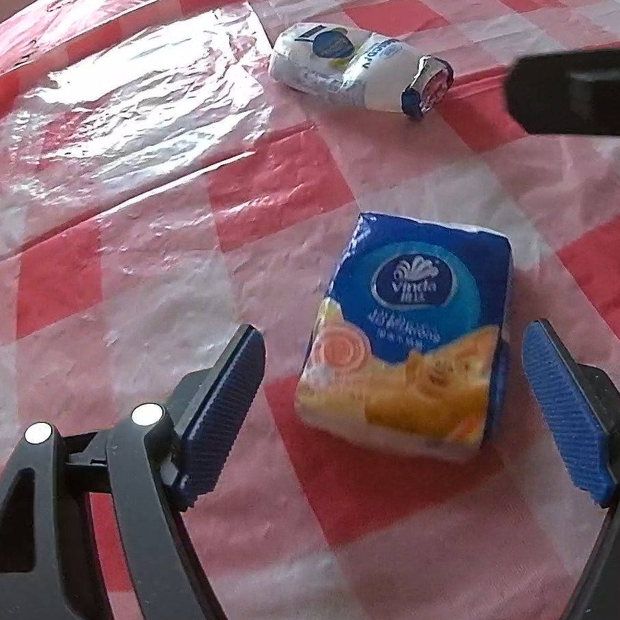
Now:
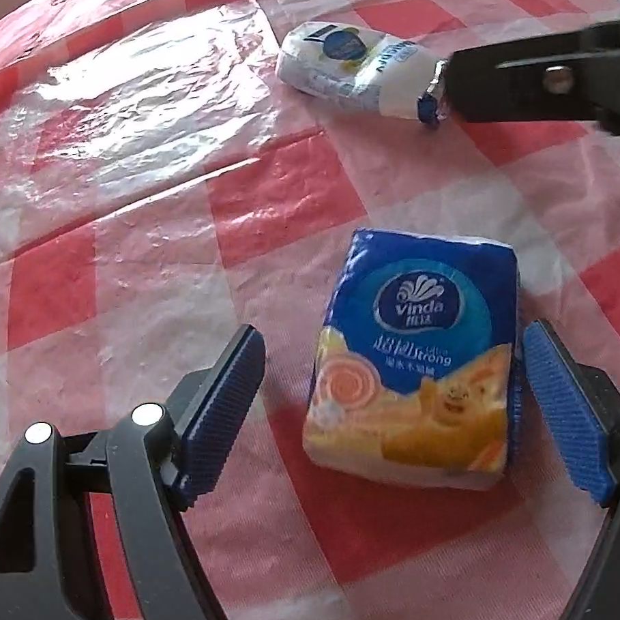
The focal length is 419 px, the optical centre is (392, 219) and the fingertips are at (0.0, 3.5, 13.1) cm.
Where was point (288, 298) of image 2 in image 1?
[283, 279]
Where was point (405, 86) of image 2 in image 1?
[390, 82]
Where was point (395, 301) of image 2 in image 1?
[392, 278]
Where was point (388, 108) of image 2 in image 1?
[375, 102]
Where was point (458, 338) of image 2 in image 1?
[447, 316]
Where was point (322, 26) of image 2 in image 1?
[312, 27]
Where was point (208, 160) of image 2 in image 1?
[206, 155]
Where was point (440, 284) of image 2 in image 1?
[435, 265]
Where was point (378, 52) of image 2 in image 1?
[364, 50]
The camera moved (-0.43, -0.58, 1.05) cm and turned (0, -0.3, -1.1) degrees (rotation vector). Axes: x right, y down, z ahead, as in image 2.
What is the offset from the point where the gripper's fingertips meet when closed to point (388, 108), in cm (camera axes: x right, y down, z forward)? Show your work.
Same point in image 1: (375, 102)
Lens distortion: small
With the camera's turn undone = (375, 102) rotated by (0, 0.3, 1.1) degrees = (379, 102)
Parallax in x = 379 - 388 = -9 px, too small to triangulate
Depth by eye ~ 17.4 cm
Right of the camera ~ -0.2 cm
Down from the camera ~ -4.8 cm
Offset = (right, down, depth) - fingertips = (-0.2, -4.8, 17.4) - (0.0, 3.5, 13.1) = (-0.2, -8.3, 4.3) cm
If I closed now, would that point be between the fingertips? no
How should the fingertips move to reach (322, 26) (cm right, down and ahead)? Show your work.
Same point in image 1: (312, 27)
Lens distortion: too large to triangulate
Depth by eye ~ 20.1 cm
Right of the camera ~ -3.7 cm
Down from the camera ~ -10.1 cm
Offset = (right, down, depth) - fingertips = (-3.7, -10.1, 20.1) - (0.0, 3.5, 13.1) = (-3.7, -13.6, 7.0) cm
If I closed now, would that point be between the fingertips? no
